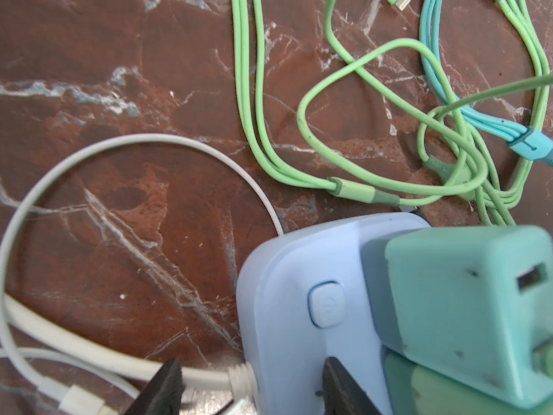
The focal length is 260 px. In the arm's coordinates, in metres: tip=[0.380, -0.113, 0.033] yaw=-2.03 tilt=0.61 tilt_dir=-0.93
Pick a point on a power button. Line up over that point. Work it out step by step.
Power button: at (328, 293)
Spot straight below the gripper: (250, 375)
Gap right in the image ~ 0.028 m
Gap up in the image ~ 0.027 m
Image right, in the arm's axes = (cos(yaw), sin(yaw)) = (cos(-2.03), sin(-2.03)) = (-0.443, -0.896)
Image up, in the arm's axes = (-sin(yaw), cos(yaw)) = (0.896, -0.443)
Move = gap right * image right + gap up * image up = 0.028 * (-0.443, -0.896) + 0.027 * (0.896, -0.443) = (0.012, -0.037) m
Goal = tip + move = (0.380, -0.113) + (0.012, -0.037) = (0.392, -0.150) m
Length of the move = sqrt(0.012**2 + (-0.037)**2) = 0.039 m
Lined up to begin with (within 0.02 m)? 0.039 >= 0.02, so no
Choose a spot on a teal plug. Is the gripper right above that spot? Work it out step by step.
Teal plug: at (470, 309)
Spot straight below the gripper: (250, 375)
Gap right in the image ~ 0.046 m
Gap up in the image ~ 0.028 m
Image right, in the arm's axes = (cos(yaw), sin(yaw)) = (cos(-2.03), sin(-2.03)) = (-0.443, -0.896)
Image up, in the arm's axes = (-sin(yaw), cos(yaw)) = (0.896, -0.443)
Move = gap right * image right + gap up * image up = 0.046 * (-0.443, -0.896) + 0.028 * (0.896, -0.443) = (0.005, -0.054) m
Goal = tip + move = (0.380, -0.113) + (0.005, -0.054) = (0.385, -0.167) m
Length of the move = sqrt(0.005**2 + (-0.054)**2) = 0.054 m
Lined up (within 0.02 m)? 0.054 >= 0.02, so no
